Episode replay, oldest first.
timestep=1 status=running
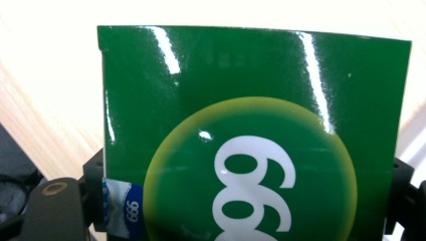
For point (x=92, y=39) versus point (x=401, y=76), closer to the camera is point (x=401, y=76).
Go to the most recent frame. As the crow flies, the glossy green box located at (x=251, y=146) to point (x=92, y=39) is 162 millimetres.
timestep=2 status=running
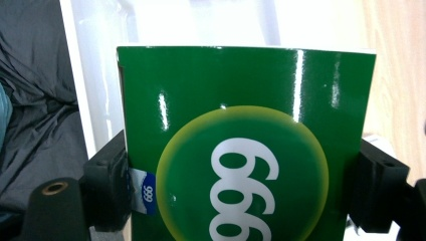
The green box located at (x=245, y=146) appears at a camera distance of 68 millimetres.
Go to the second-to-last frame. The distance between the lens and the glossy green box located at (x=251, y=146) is 63 millimetres.
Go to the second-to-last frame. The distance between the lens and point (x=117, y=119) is 63 millimetres.
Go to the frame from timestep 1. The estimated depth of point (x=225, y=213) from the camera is 67 millimetres.
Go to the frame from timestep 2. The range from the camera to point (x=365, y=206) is 69 millimetres.
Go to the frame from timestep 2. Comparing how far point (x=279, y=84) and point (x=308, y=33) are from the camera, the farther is point (x=308, y=33).
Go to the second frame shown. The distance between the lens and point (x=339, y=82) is 64 millimetres.
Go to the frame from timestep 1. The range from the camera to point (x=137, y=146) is 64 millimetres.
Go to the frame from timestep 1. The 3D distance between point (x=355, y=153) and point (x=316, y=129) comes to 14 millimetres.
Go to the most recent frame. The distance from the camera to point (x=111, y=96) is 301 millimetres.
